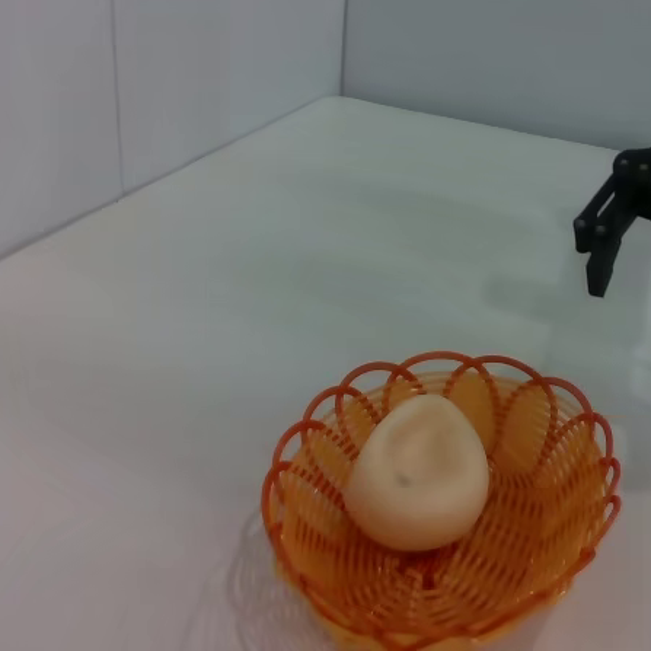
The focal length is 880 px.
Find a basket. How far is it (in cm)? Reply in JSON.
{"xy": [525, 570], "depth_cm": 33.8}
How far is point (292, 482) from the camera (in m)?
0.329
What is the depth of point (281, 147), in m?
0.761
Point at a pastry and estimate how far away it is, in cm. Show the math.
Pixel: (417, 472)
Edges: (366, 444), (481, 510)
Size in the image = √((481 − 366)² + (510 − 444)²) = 133 px
Actual size ≈ 5.2 cm
Depth = focal length × actual size ÷ size in the image = 880 × 5.2 ÷ 133 = 34.4 cm
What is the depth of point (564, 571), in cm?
32.0
